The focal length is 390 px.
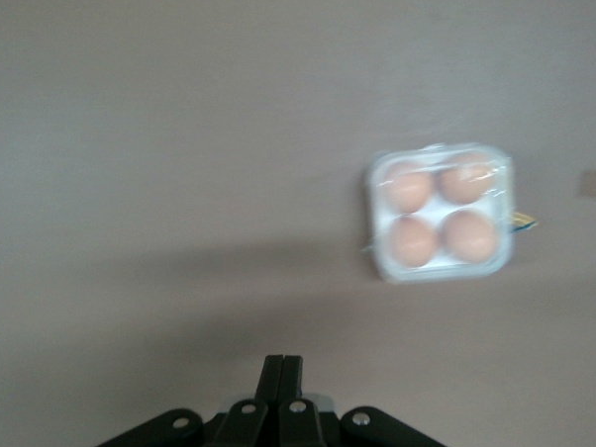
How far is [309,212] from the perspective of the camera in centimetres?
34.3

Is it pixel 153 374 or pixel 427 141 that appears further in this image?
pixel 153 374

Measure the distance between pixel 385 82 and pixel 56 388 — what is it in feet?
1.419

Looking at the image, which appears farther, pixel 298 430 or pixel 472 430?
pixel 472 430

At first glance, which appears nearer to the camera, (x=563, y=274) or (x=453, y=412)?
(x=563, y=274)

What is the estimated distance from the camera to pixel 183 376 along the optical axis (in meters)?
0.374

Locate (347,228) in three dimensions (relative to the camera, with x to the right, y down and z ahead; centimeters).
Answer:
(4.5, 0.5, 34.2)

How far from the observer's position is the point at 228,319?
363 millimetres

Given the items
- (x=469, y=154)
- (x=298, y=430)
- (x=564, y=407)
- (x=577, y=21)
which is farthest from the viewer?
(x=564, y=407)

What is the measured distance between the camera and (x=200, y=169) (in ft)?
1.139

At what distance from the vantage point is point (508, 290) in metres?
0.336

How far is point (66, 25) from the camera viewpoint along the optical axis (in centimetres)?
34.1

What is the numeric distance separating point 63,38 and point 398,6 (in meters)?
0.289

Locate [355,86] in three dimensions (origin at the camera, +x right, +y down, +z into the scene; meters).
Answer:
(0.049, -0.116, 0.326)

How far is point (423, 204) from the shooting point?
293 mm

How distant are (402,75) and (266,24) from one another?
122 millimetres

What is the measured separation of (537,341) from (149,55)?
0.430 m

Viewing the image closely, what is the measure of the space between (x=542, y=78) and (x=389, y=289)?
0.715ft

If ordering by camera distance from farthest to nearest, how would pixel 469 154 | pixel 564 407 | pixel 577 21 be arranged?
pixel 564 407 > pixel 577 21 > pixel 469 154

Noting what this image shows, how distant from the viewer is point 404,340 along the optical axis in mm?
350

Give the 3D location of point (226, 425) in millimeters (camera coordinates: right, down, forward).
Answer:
(-21, 58, 108)

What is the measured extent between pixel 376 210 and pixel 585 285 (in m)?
0.203

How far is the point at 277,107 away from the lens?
334 millimetres
